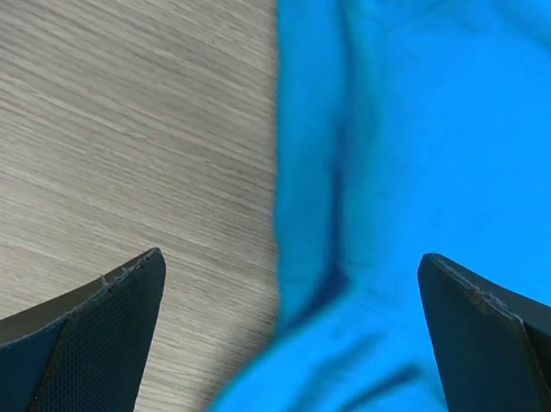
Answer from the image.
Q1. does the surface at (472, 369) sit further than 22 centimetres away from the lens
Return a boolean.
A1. False

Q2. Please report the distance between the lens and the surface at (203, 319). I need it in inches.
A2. Its depth is about 8.5 inches.

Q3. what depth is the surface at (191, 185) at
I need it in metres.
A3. Roughly 0.211 metres.

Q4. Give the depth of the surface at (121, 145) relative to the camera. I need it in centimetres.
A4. Estimated at 20.5 centimetres.

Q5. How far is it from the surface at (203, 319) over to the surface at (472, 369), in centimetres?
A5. Around 14.0 centimetres, point to point.

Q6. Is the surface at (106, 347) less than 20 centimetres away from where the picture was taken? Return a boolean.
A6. True

